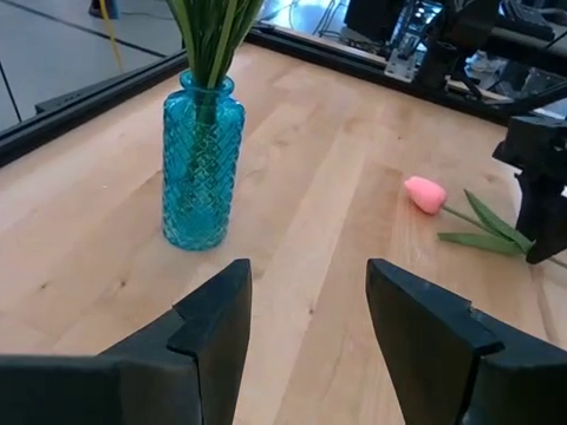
[INFO] camera-nearest of the spot at <450, 67> and the spot at <117, 106>: The spot at <117, 106>
[INFO] closer one (the spot at <278, 352>, the spot at <509, 280>): The spot at <278, 352>
[INFO] more remote of the spot at <78, 39> and the spot at <488, 189>: The spot at <78, 39>
